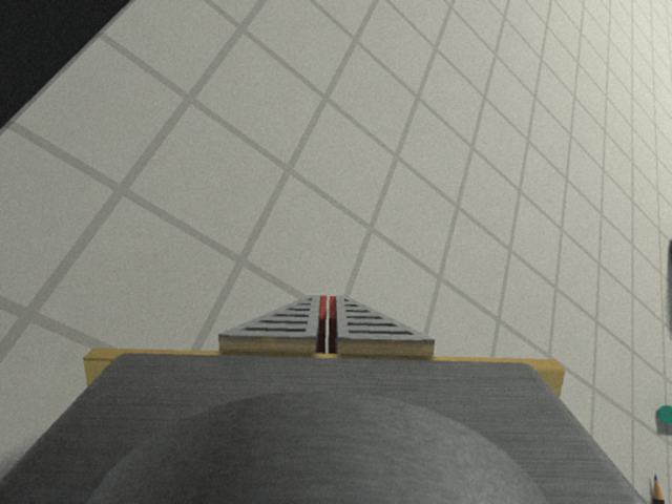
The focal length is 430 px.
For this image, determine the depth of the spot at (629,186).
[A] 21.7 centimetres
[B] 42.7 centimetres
[B] 42.7 centimetres
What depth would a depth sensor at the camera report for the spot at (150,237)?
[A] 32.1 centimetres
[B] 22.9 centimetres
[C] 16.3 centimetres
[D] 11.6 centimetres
[C] 16.3 centimetres
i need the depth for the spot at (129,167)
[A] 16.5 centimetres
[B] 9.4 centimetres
[A] 16.5 centimetres
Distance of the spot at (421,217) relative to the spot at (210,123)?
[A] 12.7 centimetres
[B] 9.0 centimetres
[A] 12.7 centimetres
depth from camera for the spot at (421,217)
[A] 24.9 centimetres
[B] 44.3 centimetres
[A] 24.9 centimetres
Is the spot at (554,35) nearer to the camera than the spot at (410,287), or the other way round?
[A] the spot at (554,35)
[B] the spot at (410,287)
[B] the spot at (410,287)
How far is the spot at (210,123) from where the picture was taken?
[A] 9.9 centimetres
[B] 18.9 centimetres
[B] 18.9 centimetres
